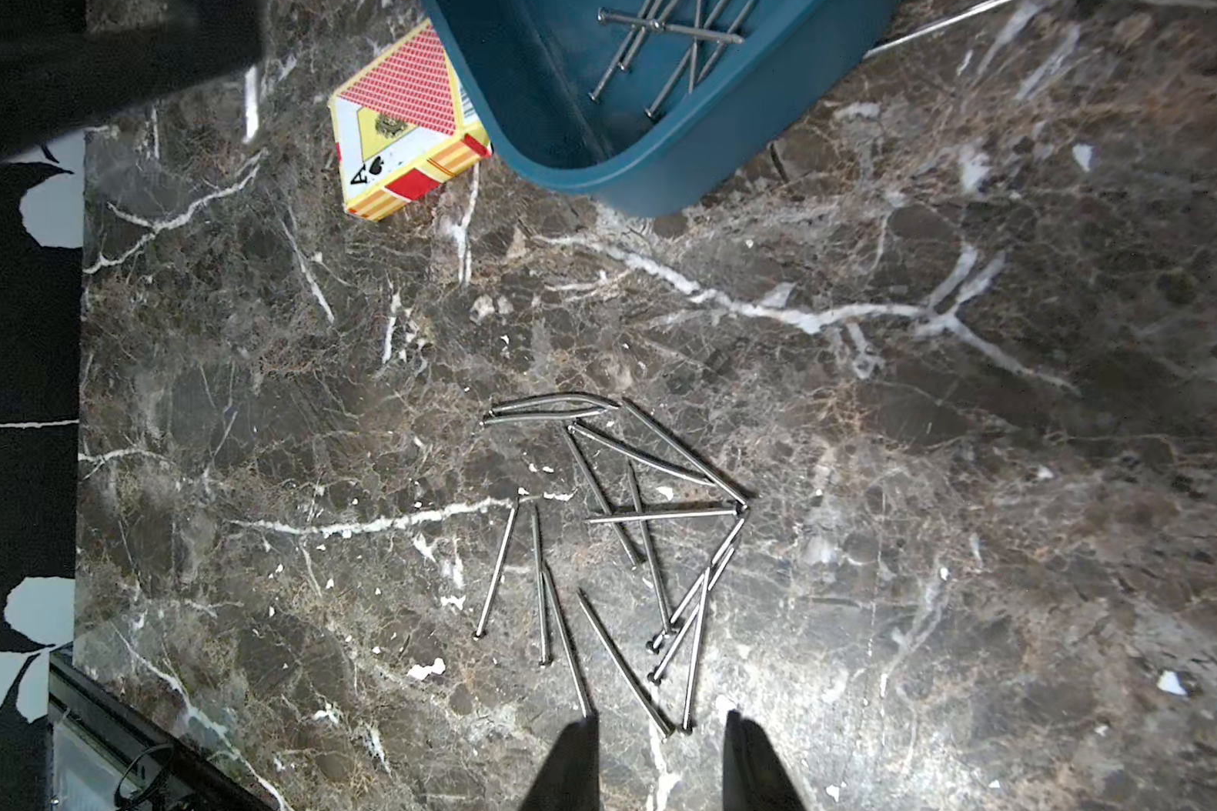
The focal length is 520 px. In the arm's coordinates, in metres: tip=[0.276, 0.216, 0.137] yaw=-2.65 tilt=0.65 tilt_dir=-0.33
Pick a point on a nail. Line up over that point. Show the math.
Nail: at (479, 635)
Spot straight below the gripper: (802, 582)
Error right in the picture ≈ -0.170 m
Error up in the picture ≈ -0.046 m
Picture right, in the arm's axes = (cos(yaw), sin(yaw)) = (cos(-2.65), sin(-2.65)) = (-0.882, -0.472)
Picture up, in the arm's axes = (-sin(yaw), cos(yaw)) = (0.472, -0.882)
Move = error right × picture right + error up × picture up = -0.170 × (-0.882, -0.472) + (-0.046) × (0.472, -0.882) = (0.128, 0.121) m
Target = tip + move = (0.276, 0.216) + (0.128, 0.121) = (0.404, 0.337) m
Distance to move = √(0.128² + 0.121²) = 0.176 m
Already lined up (within 0.02 m)? 0.176 ≥ 0.02, so no
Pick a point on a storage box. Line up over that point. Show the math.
Storage box: at (412, 138)
Spot straight below the gripper: (802, 582)
Error right in the picture ≈ -0.193 m
Error up in the picture ≈ 0.197 m
Picture right, in the arm's axes = (cos(yaw), sin(yaw)) = (cos(-2.65), sin(-2.65)) = (-0.882, -0.472)
Picture up, in the arm's axes = (-sin(yaw), cos(yaw)) = (0.472, -0.882)
Move = error right × picture right + error up × picture up = -0.193 × (-0.882, -0.472) + 0.197 × (0.472, -0.882) = (0.263, -0.083) m
Target = tip + move = (0.276, 0.216) + (0.263, -0.083) = (0.539, 0.133) m
Distance to move = √(0.263² + (-0.083)²) = 0.276 m
Already lined up (within 0.02 m)? 0.276 ≥ 0.02, so no
